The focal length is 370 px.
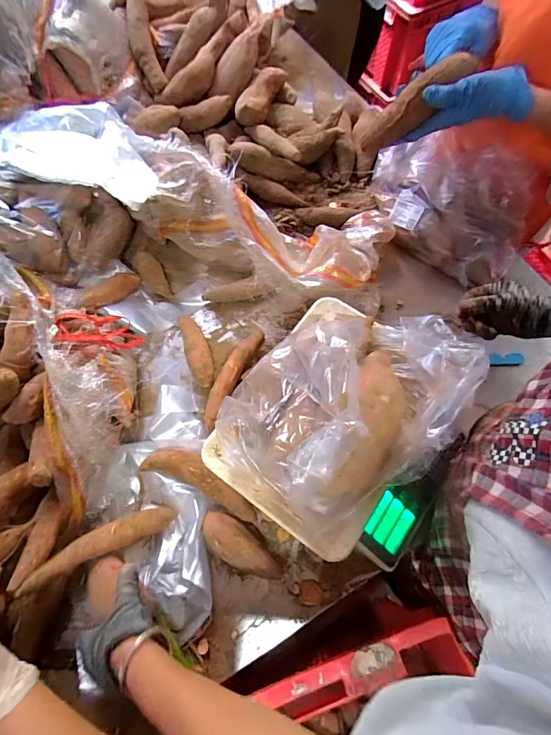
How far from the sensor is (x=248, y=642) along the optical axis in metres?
0.487

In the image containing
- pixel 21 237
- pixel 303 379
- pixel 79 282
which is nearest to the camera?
pixel 303 379

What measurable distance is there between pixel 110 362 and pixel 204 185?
0.328 metres

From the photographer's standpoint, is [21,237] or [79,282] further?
[79,282]

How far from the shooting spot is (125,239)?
67.0 cm

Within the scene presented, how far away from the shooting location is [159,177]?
0.629m

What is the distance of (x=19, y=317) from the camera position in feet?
1.693

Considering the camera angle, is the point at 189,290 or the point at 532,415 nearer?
the point at 532,415

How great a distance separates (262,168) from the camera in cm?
72.0

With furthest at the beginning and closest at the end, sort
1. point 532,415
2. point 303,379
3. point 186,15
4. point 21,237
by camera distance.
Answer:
point 186,15, point 21,237, point 303,379, point 532,415

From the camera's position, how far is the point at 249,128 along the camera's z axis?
75.4cm

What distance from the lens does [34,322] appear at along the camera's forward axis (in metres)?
0.520

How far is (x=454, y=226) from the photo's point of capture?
61.2cm

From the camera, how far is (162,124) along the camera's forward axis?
2.325 ft

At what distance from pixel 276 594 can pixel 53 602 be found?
29.0cm

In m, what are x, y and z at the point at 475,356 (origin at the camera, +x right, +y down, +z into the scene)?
(0.214, -0.012, 0.397)

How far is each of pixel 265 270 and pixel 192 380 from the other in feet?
0.703

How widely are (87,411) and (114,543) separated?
0.566 feet

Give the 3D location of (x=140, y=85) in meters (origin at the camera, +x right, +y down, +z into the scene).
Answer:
(-0.272, -0.566, 0.745)

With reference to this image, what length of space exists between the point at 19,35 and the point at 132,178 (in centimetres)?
29.8

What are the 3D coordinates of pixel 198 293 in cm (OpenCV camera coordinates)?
(-14.1, -13.5, 67.5)

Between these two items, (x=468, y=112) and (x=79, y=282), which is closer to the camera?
(x=468, y=112)

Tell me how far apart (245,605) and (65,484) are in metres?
0.291
